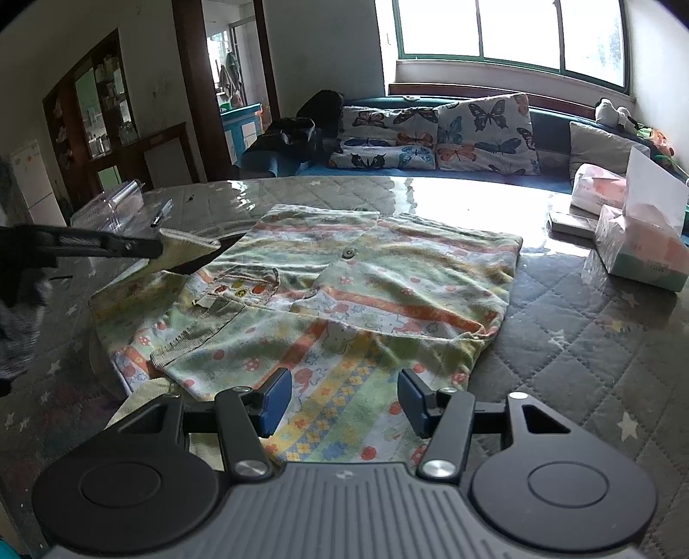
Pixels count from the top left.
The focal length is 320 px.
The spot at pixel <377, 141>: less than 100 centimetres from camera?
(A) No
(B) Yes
A
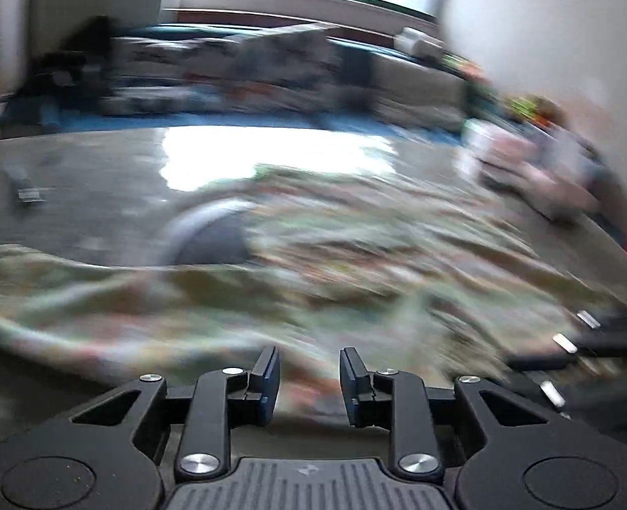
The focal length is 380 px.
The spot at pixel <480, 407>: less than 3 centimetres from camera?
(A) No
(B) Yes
A
